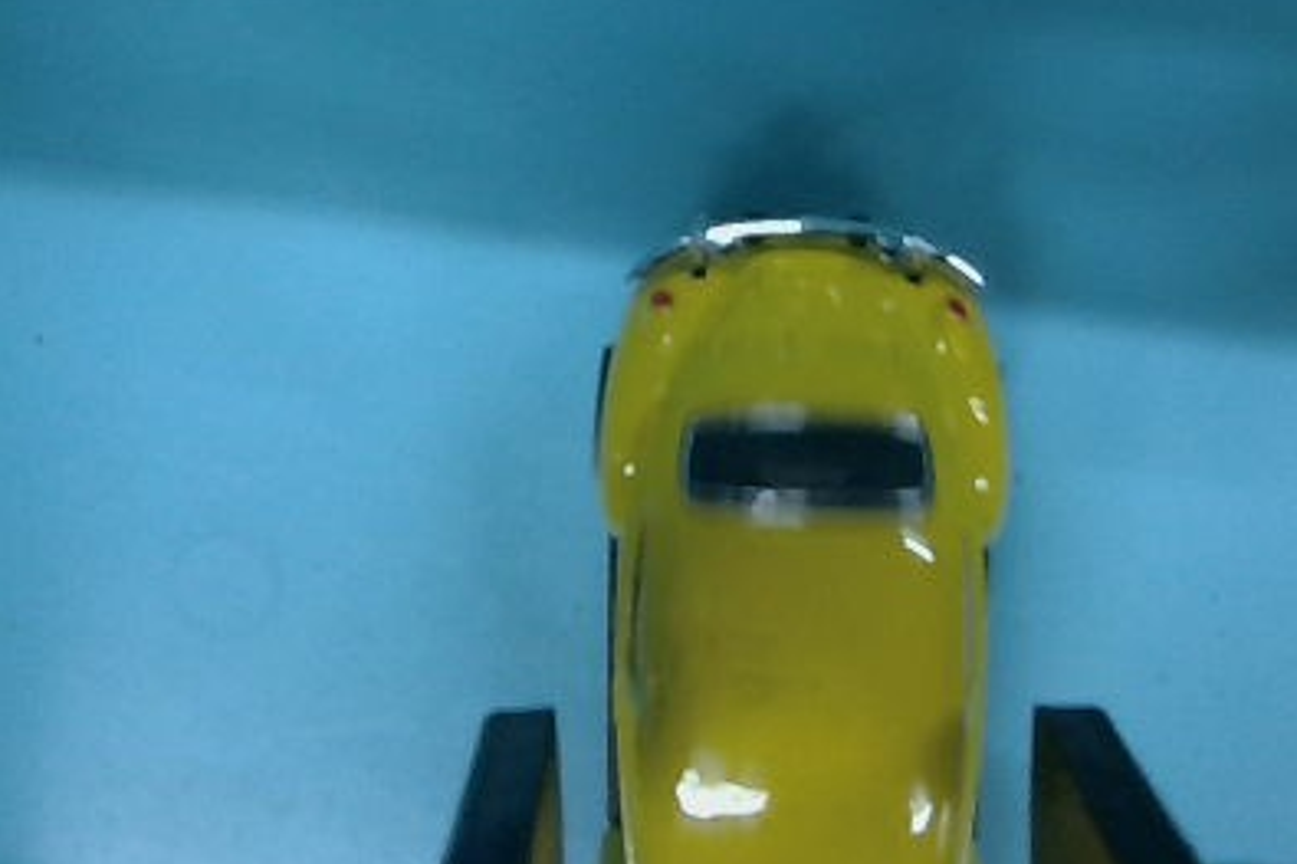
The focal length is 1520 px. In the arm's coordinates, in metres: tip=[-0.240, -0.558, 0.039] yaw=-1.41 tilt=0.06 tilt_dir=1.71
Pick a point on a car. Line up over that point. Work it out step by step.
Car: pixel (799, 448)
Spot straight below the gripper: (795, 803)
Offset right in the image ≈ 0.001 m
Offset up in the image ≈ 0.038 m
Image right, in the arm's axes = (cos(yaw), sin(yaw)) = (cos(-1.41), sin(-1.41)) = (0.160, -0.987)
Image up, in the arm's axes = (-sin(yaw), cos(yaw)) = (0.987, 0.160)
Move = offset right * image right + offset up * image up = 0.001 * (0.160, -0.987) + 0.038 * (0.987, 0.160) = (0.038, 0.005) m
New position = tip + move = (-0.240, -0.558) + (0.038, 0.005) = (-0.202, -0.553) m
Distance to move = sqrt(0.038^2 + 0.005^2) = 0.038 m
Lined up already (within 0.02 m)? 0.038 >= 0.02, so no
